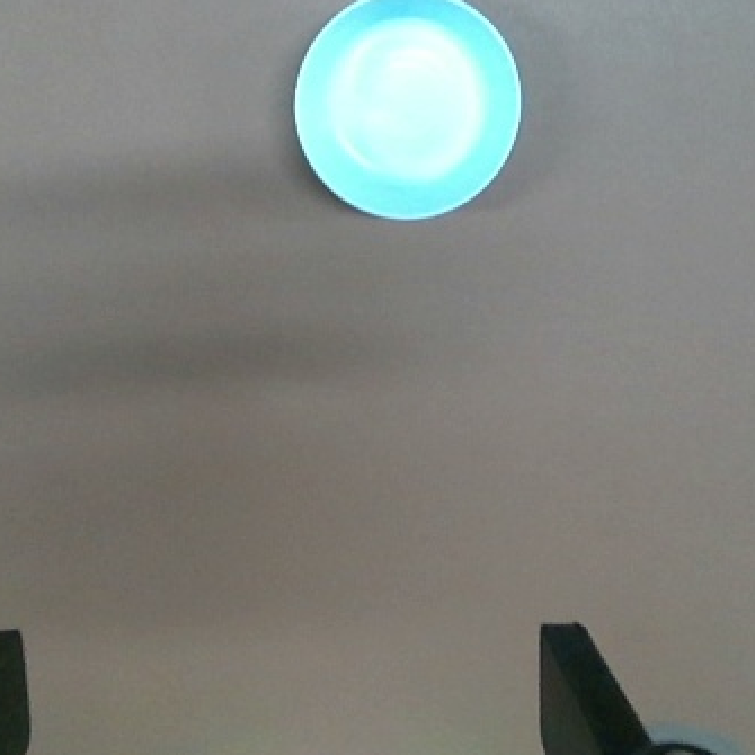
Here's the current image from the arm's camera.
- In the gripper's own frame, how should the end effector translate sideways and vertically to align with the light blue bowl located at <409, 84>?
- The gripper should go 52mm right and 155mm up.
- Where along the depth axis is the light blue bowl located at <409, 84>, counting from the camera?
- 492mm or so.
